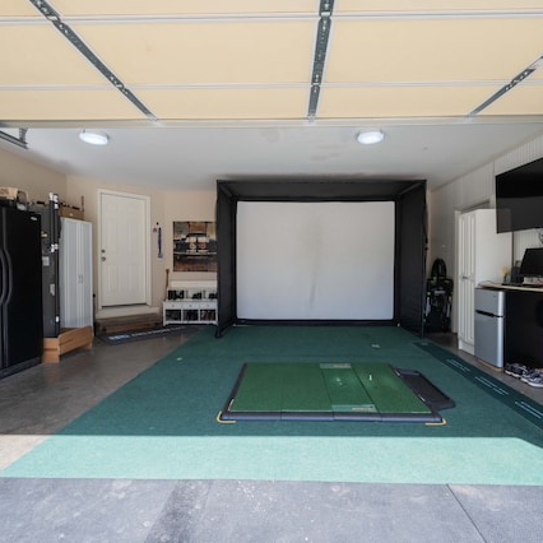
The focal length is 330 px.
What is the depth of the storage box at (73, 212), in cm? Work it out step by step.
Edge pixels: (59, 209), (84, 213)
Physical span ≈ 38.5 cm
Span in pixels = sqrt((84 - 59)^2 + (213 - 209)^2) = 25 px
Distance = focal length * physical span / span in pixels = 330 * 38.5 / 25 = 508.2 cm
